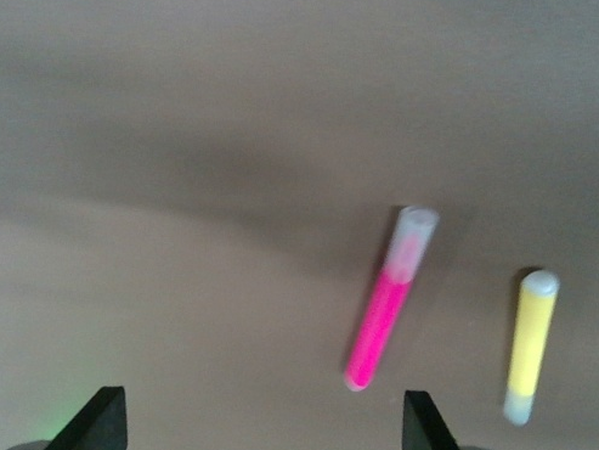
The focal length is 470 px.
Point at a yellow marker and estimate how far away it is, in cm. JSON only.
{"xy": [540, 286], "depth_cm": 22.5}
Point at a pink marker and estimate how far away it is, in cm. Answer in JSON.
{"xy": [416, 225], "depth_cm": 20.7}
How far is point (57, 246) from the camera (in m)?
0.233
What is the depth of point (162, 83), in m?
0.174
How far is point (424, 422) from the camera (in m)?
0.127
